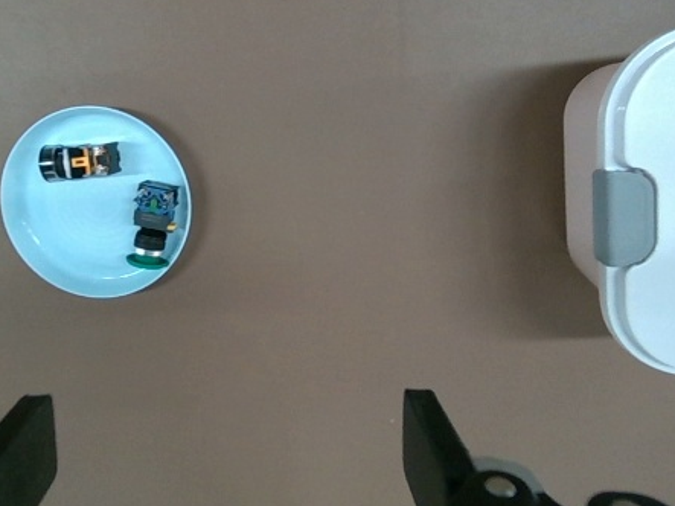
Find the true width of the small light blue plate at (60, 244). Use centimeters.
18.5 centimeters
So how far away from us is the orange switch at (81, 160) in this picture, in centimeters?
53.0 centimeters
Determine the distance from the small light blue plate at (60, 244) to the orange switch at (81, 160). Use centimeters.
10.2 centimeters
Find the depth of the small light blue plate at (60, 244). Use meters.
0.580 meters
